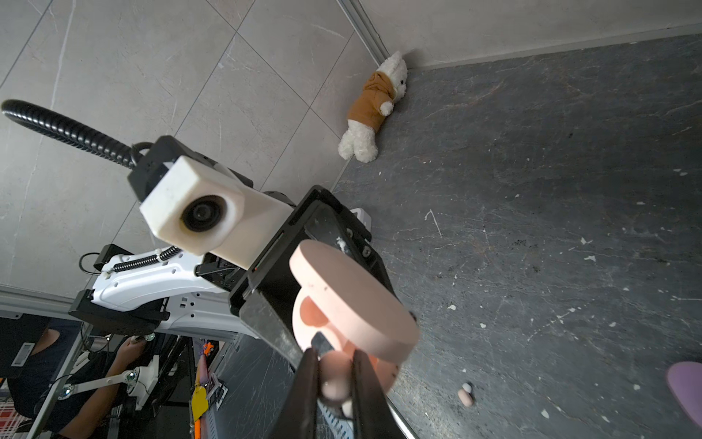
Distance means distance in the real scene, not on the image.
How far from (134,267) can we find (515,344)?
540 millimetres

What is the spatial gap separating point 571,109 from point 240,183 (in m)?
0.573

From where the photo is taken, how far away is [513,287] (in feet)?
1.263

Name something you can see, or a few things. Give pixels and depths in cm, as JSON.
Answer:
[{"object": "peach earbud", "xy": [334, 373], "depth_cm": 8.4}]

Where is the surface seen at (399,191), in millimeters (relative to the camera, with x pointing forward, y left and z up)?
(620, -159, 69)

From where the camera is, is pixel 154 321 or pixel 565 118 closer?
pixel 154 321

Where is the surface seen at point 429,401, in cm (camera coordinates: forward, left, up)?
(39.9, -15.3, -27.5)

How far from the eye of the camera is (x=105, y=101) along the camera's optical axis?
1.717 feet

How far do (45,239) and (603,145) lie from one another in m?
1.075

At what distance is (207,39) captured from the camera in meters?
0.582

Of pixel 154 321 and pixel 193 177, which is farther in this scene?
pixel 154 321

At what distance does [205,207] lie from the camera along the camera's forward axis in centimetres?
11.4

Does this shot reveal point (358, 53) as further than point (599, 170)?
Yes

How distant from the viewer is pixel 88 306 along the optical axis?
0.326 metres

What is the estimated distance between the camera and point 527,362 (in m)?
0.342

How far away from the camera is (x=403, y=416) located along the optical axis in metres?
0.416

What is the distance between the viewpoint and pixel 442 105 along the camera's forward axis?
0.638 meters

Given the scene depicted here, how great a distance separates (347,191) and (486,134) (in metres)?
0.381
